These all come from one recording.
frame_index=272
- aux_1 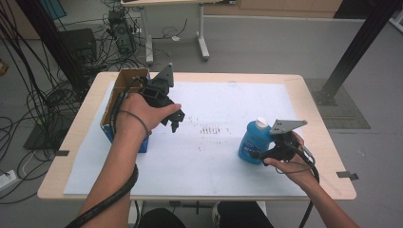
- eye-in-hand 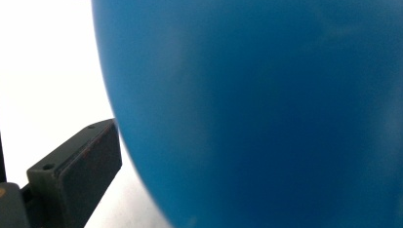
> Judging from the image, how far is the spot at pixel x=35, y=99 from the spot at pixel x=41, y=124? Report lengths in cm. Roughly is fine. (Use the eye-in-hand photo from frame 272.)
Around 4 cm.
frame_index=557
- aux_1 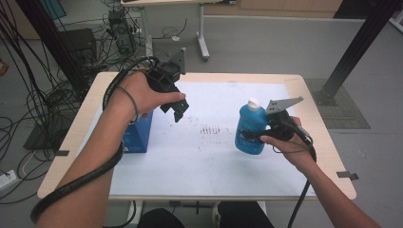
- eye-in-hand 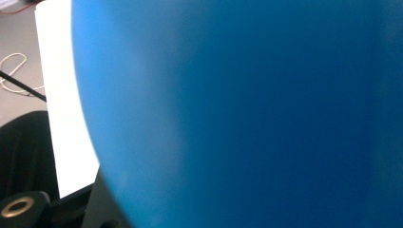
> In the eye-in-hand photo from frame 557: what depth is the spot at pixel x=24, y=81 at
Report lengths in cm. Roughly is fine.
Around 130 cm.
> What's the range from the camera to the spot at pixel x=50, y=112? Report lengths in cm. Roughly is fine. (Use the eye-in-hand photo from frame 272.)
Around 21 cm.
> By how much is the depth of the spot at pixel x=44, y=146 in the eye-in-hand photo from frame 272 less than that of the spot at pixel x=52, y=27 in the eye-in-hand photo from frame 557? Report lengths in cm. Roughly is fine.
22 cm.
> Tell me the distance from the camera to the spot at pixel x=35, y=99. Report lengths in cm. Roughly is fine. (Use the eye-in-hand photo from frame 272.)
Around 22 cm.
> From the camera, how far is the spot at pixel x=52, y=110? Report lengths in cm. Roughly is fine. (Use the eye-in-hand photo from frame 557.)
Around 29 cm.
